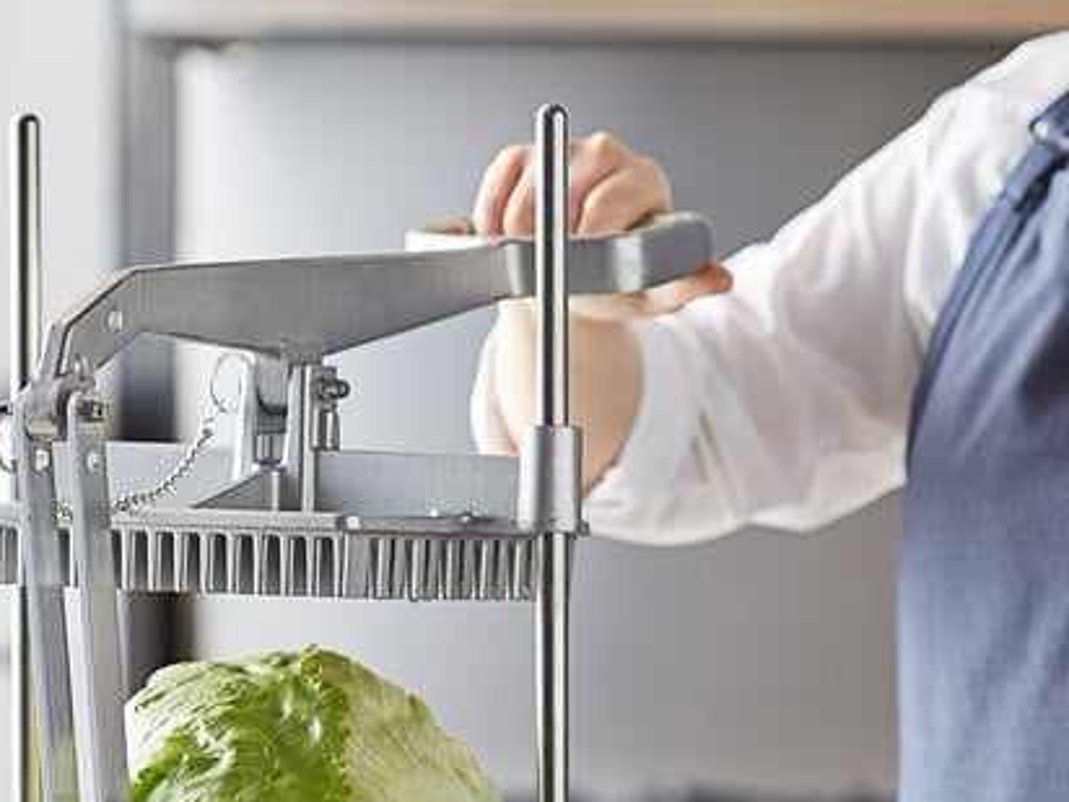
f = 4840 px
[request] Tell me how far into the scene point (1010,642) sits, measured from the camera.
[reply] roughly 8.7 feet
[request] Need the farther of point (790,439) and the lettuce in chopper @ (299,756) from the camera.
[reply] point (790,439)
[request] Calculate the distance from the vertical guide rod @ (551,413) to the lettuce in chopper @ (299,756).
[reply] roughly 0.5 feet
